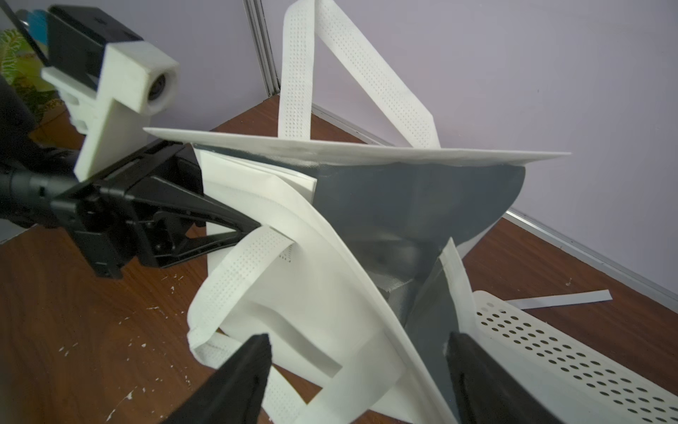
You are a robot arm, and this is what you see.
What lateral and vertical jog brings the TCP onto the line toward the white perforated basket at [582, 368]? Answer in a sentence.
Centering the claw on the white perforated basket means moving it 11 inches to the right and 8 inches down.
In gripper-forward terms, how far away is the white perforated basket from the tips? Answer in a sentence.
The forward distance from the fingertips along the gripper's pointing direction to the white perforated basket is 5 inches.
